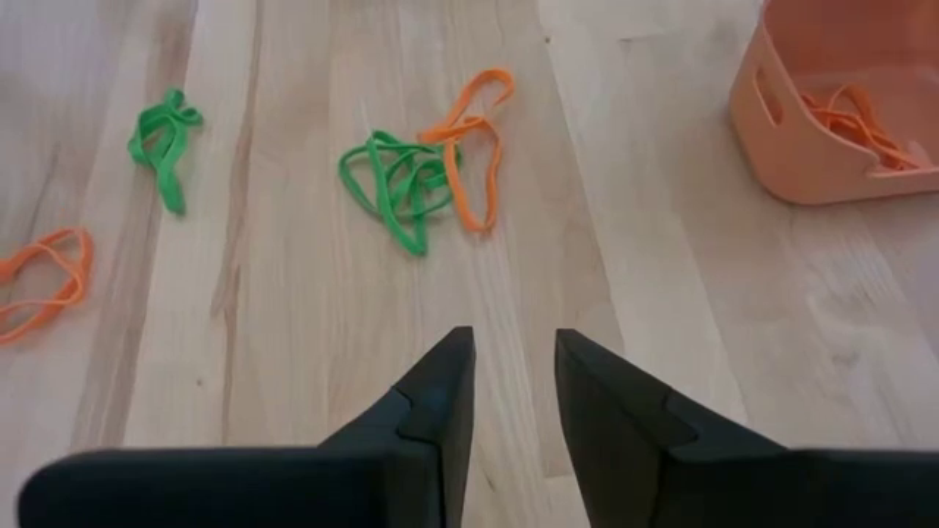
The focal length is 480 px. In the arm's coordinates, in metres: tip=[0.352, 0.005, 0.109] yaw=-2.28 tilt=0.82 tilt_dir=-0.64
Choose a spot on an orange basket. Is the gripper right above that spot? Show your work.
Orange basket: pixel (829, 44)
Spot straight below the gripper: (512, 421)
Error right in the image: about 0.182 m
Error up in the image: about 0.196 m
Image right, in the arm's axes = (cos(yaw), sin(yaw)) = (cos(-2.28), sin(-2.28)) = (-0.651, -0.759)
Image up, in the arm's axes = (-sin(yaw), cos(yaw)) = (0.759, -0.651)
Move = error right * image right + error up * image up = 0.182 * (-0.651, -0.759) + 0.196 * (0.759, -0.651) = (0.030, -0.266) m
Target = tip + move = (0.352, 0.005) + (0.030, -0.266) = (0.382, -0.261) m
Length of the move = sqrt(0.030^2 + (-0.266)^2) = 0.268 m
Lined up (within 0.02 m)? 0.268 >= 0.02, so no
